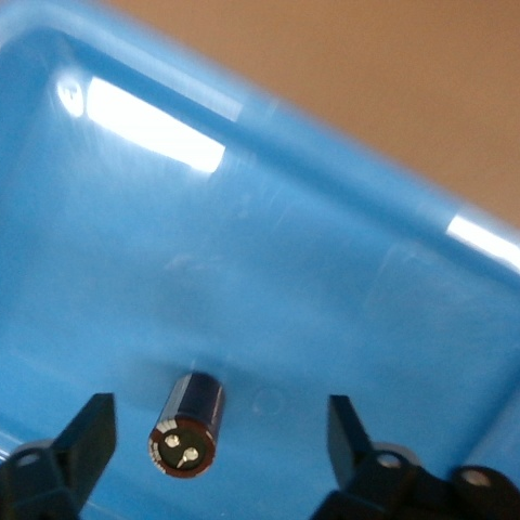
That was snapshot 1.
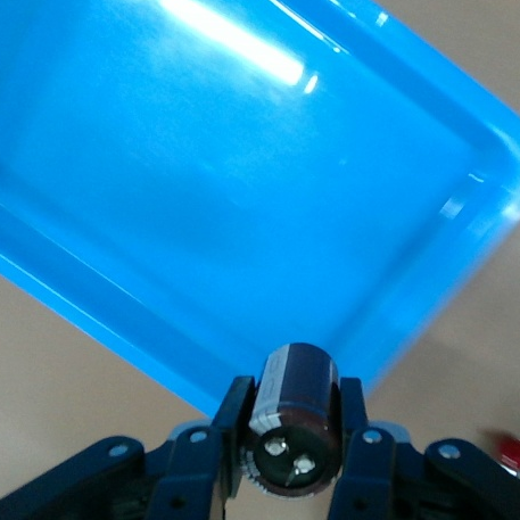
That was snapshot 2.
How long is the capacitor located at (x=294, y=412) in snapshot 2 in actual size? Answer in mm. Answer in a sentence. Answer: The longest side of the capacitor located at (x=294, y=412) in snapshot 2 is approximately 49 mm.
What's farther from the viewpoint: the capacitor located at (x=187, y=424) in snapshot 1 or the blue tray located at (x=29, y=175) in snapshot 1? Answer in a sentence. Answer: Depth comparison of the capacitor located at (x=187, y=424) in snapshot 1 and the blue tray located at (x=29, y=175) in snapshot 1: the farther is the blue tray.
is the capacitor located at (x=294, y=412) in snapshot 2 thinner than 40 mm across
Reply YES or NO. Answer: YES.
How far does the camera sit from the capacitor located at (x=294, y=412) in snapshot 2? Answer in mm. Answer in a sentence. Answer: The capacitor located at (x=294, y=412) in snapshot 2 has a depth from the camera of 123 mm.
